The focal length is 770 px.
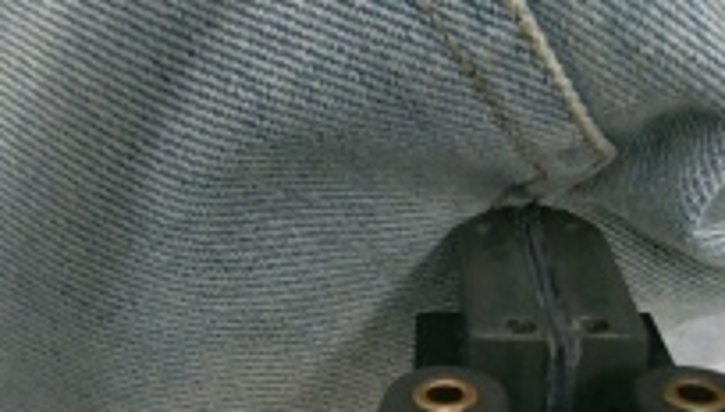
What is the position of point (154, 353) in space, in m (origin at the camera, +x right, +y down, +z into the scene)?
(-0.023, 0.017, 0.090)

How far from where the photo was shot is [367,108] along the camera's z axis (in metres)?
0.077

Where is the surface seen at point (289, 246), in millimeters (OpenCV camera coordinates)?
(-8, 5, 86)

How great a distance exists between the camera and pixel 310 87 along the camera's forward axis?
76 millimetres

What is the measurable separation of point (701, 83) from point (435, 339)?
0.040 m

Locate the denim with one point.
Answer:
(278, 83)

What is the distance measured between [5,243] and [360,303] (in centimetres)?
3.9

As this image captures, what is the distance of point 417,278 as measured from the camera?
0.093m

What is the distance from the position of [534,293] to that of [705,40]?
0.102 feet

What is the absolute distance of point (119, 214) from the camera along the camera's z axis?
0.277 feet

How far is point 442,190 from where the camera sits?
0.088 meters

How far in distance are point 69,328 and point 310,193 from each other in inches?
1.26

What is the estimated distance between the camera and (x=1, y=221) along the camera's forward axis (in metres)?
0.087

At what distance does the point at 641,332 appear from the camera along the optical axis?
0.248ft

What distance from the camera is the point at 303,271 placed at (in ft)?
0.288
